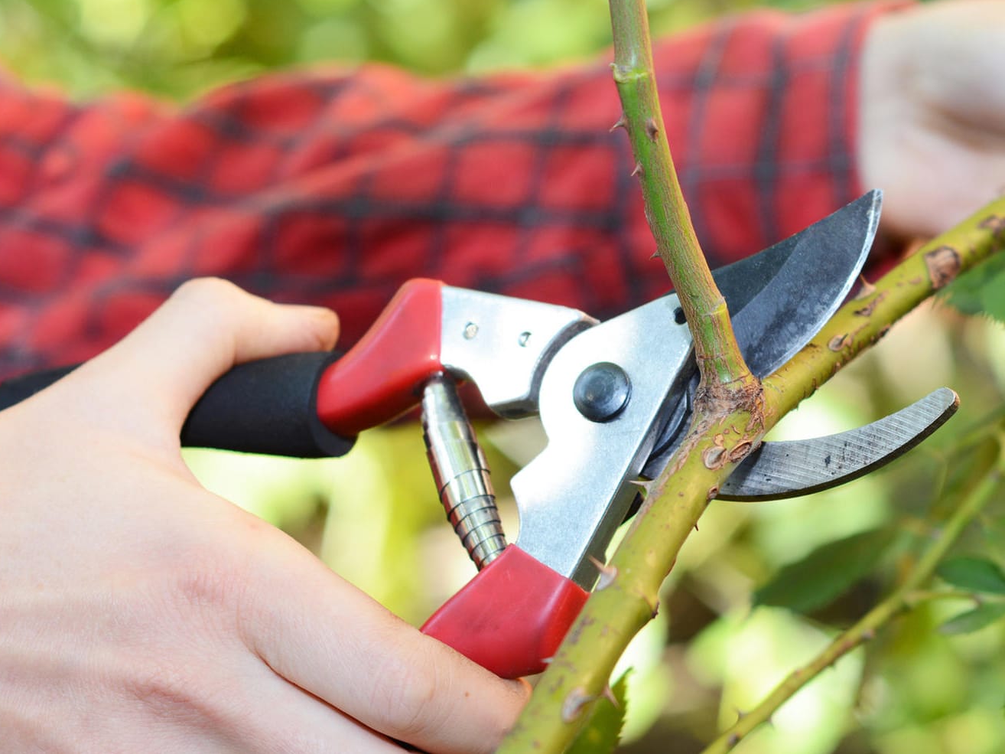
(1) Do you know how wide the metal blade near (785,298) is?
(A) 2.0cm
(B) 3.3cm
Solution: A
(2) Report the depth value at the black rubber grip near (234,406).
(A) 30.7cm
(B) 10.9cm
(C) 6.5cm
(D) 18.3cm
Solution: A
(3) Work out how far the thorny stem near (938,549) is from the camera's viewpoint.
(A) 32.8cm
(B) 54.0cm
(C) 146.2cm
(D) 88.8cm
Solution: A
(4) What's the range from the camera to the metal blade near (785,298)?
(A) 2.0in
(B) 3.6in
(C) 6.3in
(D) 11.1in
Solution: D
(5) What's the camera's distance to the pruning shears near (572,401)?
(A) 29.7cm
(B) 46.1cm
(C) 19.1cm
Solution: A
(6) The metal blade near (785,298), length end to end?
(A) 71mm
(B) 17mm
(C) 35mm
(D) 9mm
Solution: A
